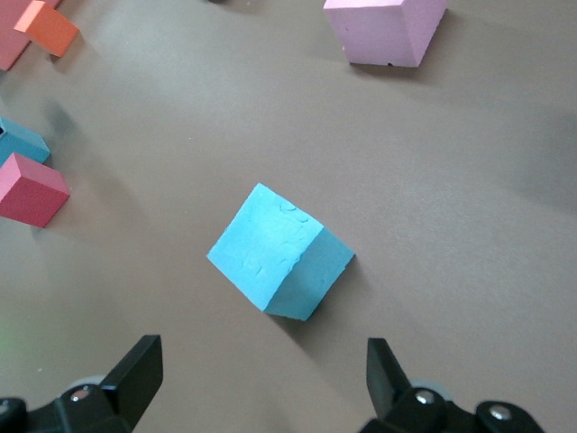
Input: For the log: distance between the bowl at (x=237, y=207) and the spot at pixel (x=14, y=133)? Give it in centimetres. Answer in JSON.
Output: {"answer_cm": null}
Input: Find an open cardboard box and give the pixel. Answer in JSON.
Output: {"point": null}
Input: Along the viewing direction, how far away is the blue block at (x=279, y=262)? Give it in centimetres. Answer in JSON.
Output: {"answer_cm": 20.7}
